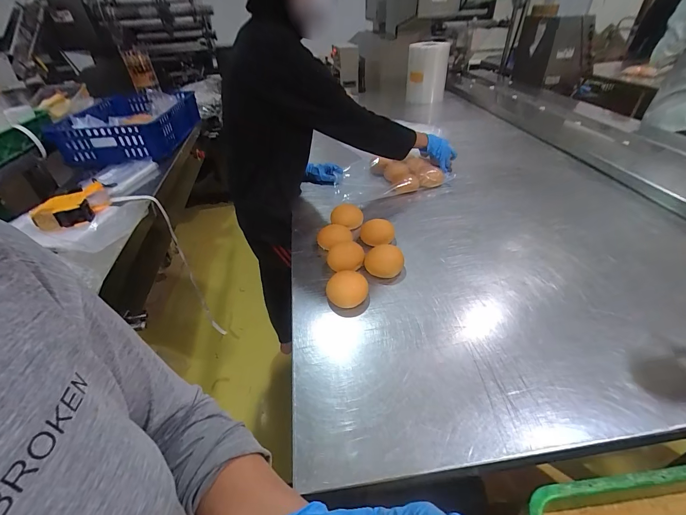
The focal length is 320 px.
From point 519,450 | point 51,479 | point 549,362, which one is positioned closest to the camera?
point 51,479

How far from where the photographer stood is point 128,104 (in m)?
1.619

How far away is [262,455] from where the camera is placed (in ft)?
0.950

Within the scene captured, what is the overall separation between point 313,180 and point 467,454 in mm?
923

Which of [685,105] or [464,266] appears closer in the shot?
[464,266]

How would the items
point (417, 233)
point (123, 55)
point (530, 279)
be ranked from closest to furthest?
point (530, 279), point (417, 233), point (123, 55)

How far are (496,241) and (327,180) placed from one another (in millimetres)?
581

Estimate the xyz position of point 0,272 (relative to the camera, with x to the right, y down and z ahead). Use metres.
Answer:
(-0.178, 0.008, 0.166)

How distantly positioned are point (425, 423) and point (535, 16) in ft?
6.233

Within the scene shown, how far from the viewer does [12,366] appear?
0.503 ft

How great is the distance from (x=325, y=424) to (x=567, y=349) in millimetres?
436

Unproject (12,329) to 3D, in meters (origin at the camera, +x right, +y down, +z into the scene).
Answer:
(-0.165, 0.036, 0.160)

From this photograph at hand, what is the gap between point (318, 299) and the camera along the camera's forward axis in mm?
698

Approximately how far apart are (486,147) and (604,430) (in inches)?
45.85

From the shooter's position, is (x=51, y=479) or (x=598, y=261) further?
(x=598, y=261)

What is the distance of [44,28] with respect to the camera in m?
1.520

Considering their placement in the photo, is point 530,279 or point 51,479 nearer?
point 51,479

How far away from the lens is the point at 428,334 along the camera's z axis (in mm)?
605

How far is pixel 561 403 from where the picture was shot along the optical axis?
0.486 metres

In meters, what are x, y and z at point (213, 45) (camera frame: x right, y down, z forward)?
(-0.889, -1.454, 2.199)

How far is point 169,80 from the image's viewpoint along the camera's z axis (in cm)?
230.8

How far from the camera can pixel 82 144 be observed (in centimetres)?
120.5

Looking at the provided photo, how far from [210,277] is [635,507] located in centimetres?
214.9
